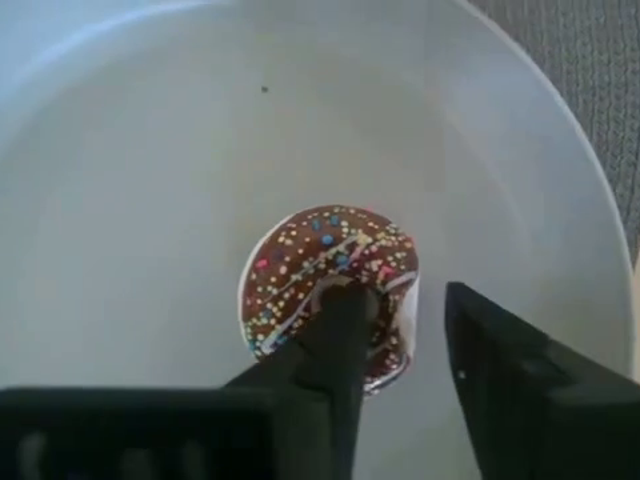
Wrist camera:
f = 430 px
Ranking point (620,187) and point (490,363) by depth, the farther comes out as point (620,187).
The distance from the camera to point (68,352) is 11.9 centimeters.
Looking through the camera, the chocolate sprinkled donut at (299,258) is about 10.0 centimeters away.
